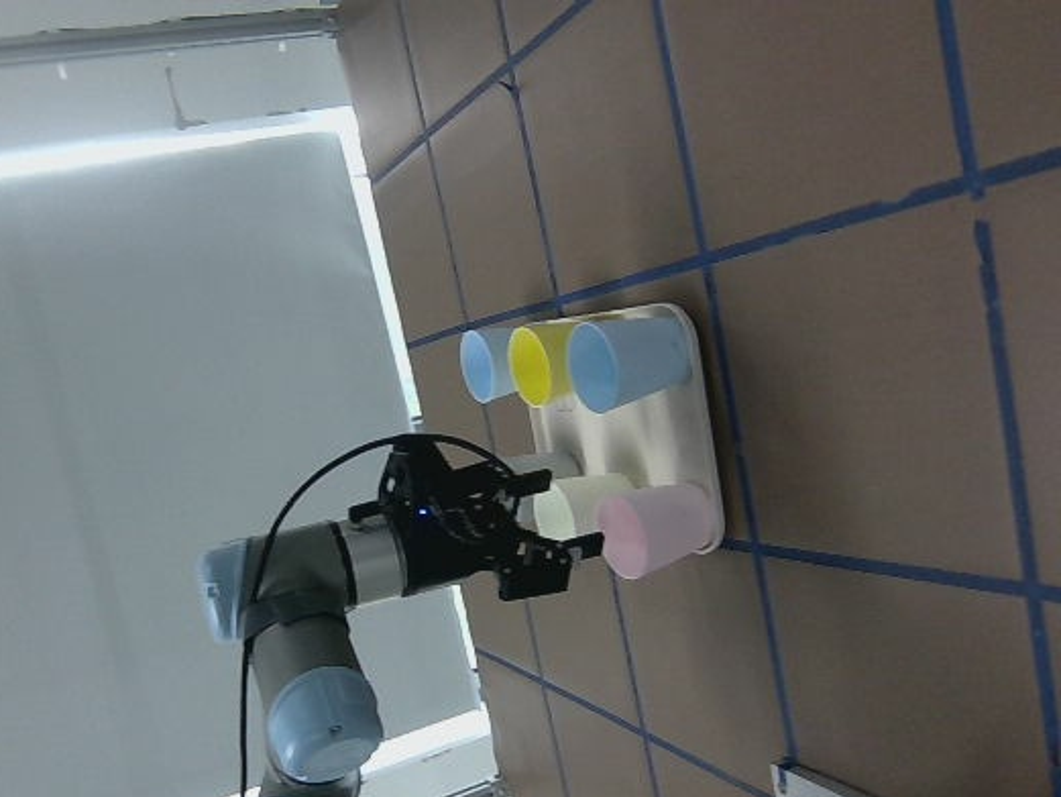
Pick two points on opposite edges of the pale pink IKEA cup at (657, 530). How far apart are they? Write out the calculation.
True size: about 6.7 cm
Opposite edges: (650, 487), (664, 565)
Size in pixels = sqrt((664 - 650)^2 + (565 - 487)^2) = 79 px
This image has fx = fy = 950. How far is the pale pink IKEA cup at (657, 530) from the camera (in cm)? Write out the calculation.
Depth = focal length * true size / size in pixels = 950 * 6.7 / 79 = 80.6 cm
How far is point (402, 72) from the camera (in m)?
1.19
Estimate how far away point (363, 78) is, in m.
1.31
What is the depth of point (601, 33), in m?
0.80
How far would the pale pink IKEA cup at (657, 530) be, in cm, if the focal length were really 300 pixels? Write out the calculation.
Depth = focal length * true size / size in pixels = 300 * 6.7 / 79 = 25.4 cm
